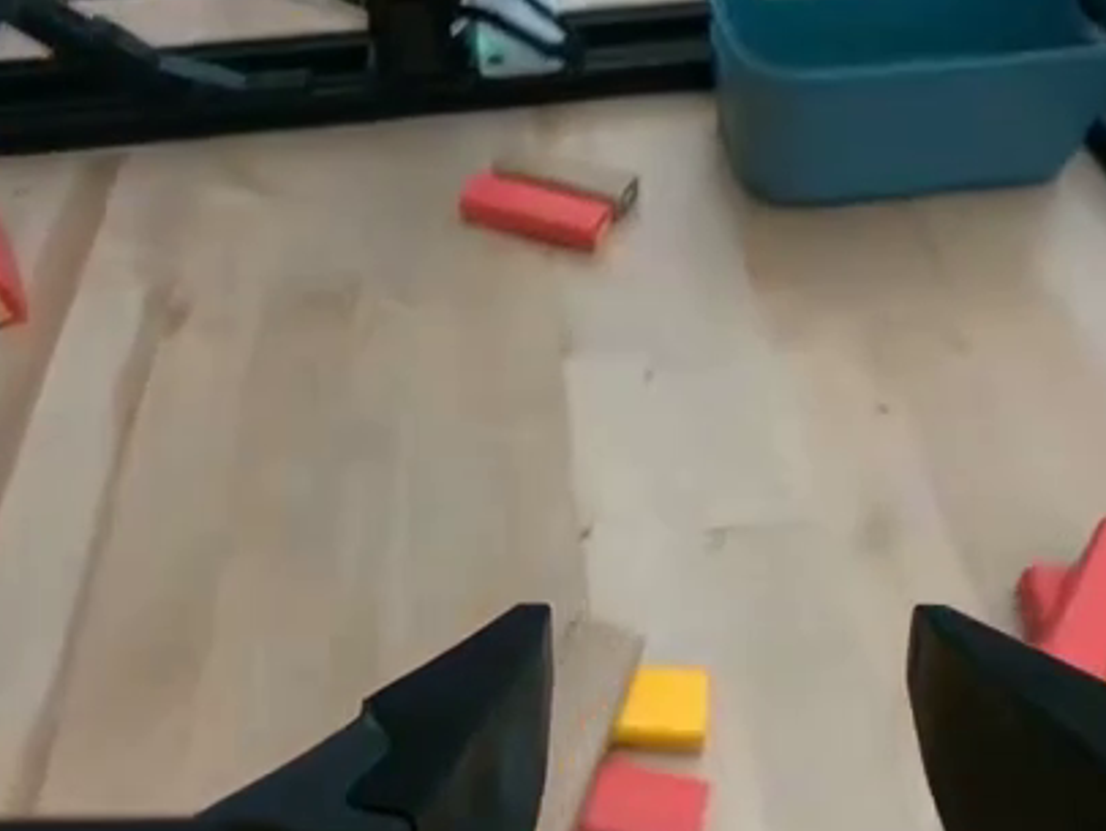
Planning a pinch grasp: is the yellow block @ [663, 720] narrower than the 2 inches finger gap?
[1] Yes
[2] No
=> [1]
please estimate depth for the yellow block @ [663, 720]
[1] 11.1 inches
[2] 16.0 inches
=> [1]
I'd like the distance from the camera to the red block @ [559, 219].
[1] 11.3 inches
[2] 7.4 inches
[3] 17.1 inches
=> [3]
